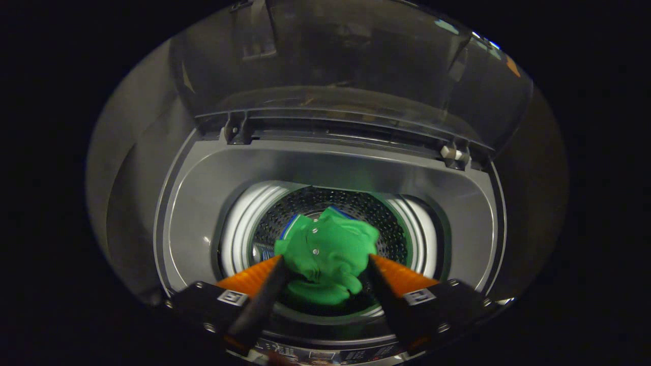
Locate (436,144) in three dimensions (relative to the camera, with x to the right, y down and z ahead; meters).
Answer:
(0.121, -0.059, 0.154)

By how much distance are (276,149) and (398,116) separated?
0.118m

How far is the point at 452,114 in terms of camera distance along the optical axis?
0.108 meters

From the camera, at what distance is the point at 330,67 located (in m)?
0.093

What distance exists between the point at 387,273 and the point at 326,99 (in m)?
0.169

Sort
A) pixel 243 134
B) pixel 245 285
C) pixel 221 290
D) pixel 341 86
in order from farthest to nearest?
pixel 243 134 > pixel 341 86 > pixel 245 285 > pixel 221 290

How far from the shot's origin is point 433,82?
85 mm

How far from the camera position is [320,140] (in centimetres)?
16.0

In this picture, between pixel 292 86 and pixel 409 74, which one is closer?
pixel 409 74

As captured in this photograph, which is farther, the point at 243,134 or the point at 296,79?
the point at 243,134

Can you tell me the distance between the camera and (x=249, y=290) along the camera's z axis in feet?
0.262

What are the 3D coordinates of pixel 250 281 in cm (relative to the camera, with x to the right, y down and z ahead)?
(-5.6, 7.5, 9.1)

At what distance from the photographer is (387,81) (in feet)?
0.322

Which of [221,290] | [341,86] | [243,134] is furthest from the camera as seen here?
[243,134]

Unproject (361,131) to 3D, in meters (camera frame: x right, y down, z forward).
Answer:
(0.034, -0.069, 0.162)

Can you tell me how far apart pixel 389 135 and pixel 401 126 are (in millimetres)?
21

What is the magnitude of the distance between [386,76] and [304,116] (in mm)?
86

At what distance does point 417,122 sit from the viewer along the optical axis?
0.129m

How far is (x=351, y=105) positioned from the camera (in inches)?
4.97

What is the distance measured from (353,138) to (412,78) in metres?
0.094

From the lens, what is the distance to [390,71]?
0.289ft

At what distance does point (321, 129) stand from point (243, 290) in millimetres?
176
